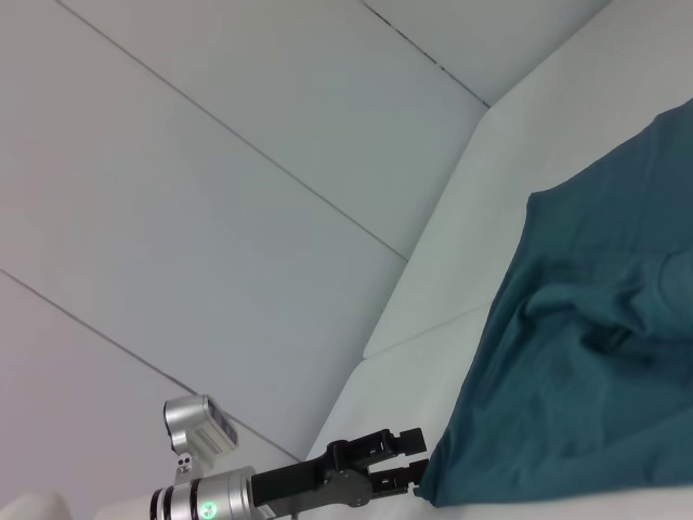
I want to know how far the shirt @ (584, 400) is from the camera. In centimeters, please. The estimated depth of the shirt @ (584, 400) from the camera is 46.1 cm.
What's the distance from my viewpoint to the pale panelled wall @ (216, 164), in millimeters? The estimated depth of the pale panelled wall @ (216, 164) from the camera is 1057 mm.
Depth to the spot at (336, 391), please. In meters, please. Seen from the camera, the spot at (336, 391) lies at a depth of 1.028 m.
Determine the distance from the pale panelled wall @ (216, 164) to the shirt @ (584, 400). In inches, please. In the real scene, the pale panelled wall @ (216, 164) and the shirt @ (584, 400) are separated by 29.6 in, point to point.
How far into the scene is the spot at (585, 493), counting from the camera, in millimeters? Measured from the camera, the spot at (585, 493) is 407 mm away.
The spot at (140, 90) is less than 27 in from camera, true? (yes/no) no
